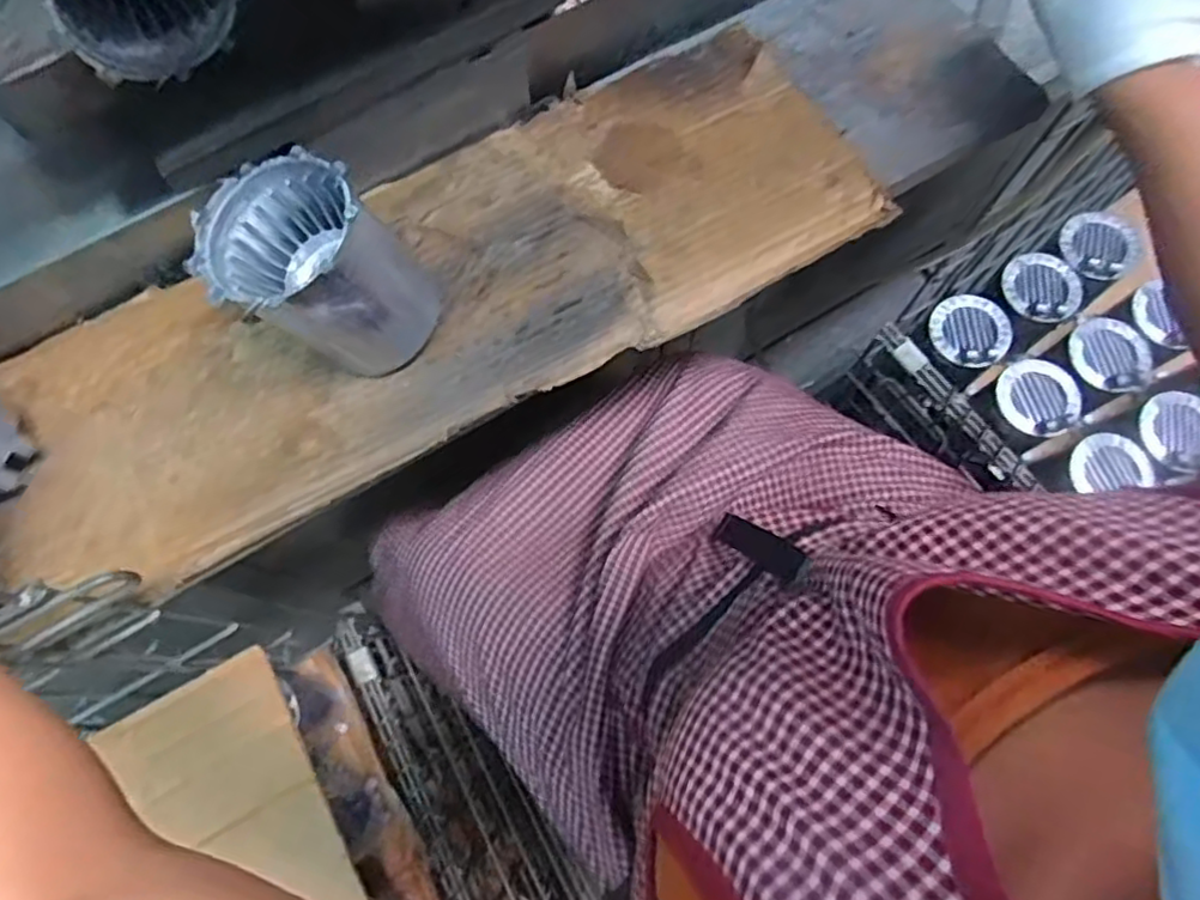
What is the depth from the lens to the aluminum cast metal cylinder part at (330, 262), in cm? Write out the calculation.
Edges: (240, 169), (397, 371)
Physical size parallel to the image plane ≈ 16.0 cm
Apparent size = √((397 − 240)² + (371 − 169)²) = 256 px
Focal length ≈ 730 px
Depth = focal length × physical size ÷ apparent size = 730 × 16.0 ÷ 256 = 45.6 cm
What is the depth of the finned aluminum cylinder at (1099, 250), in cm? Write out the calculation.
Edges: (1057, 245), (1141, 245)
Physical size parallel to the image plane ≈ 9.5 cm
Apparent size = 1141 − 1057 = 84 px
Depth = focal length × physical size ÷ apparent size = 730 × 9.5 ÷ 84 = 82.6 cm
